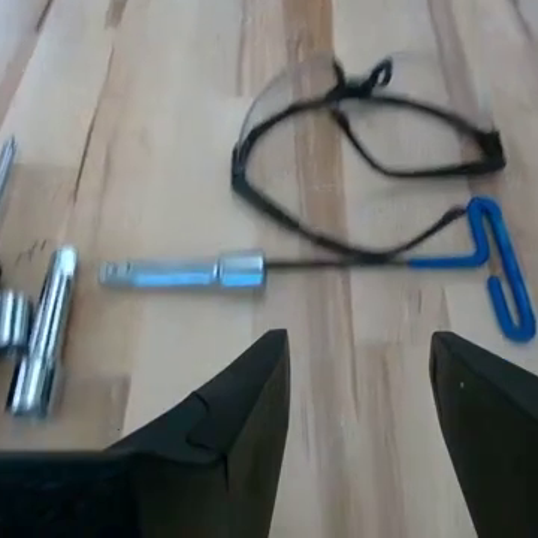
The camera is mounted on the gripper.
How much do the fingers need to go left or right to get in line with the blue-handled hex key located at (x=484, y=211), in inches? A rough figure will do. Roughly 3 in to the right.
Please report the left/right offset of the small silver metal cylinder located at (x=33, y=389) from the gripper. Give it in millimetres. 113 mm to the left to line up with the small silver metal cylinder located at (x=33, y=389).
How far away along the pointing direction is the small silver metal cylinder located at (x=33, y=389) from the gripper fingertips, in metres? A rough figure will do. 0.05 m from the fingertips.
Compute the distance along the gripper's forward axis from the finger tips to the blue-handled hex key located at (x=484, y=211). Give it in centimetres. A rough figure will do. Looks like 15 cm.
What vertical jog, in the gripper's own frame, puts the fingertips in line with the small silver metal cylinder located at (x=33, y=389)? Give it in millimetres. For the arm to point straight at the small silver metal cylinder located at (x=33, y=389), its up/down shift in the gripper's own frame is 45 mm down.
